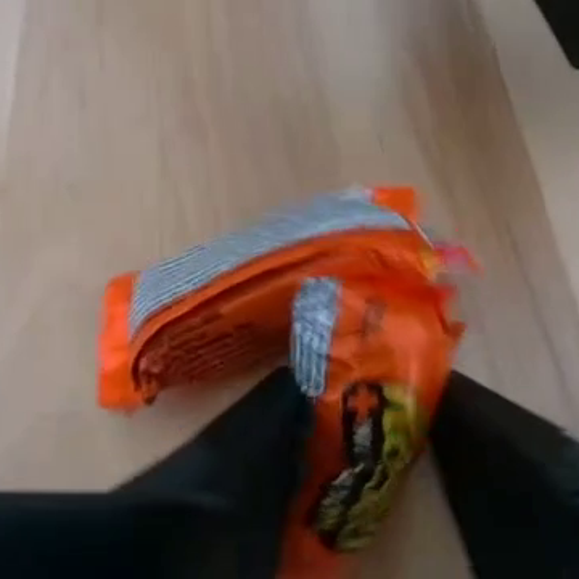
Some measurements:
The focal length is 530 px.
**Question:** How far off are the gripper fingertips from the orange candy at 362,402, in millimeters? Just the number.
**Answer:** 30

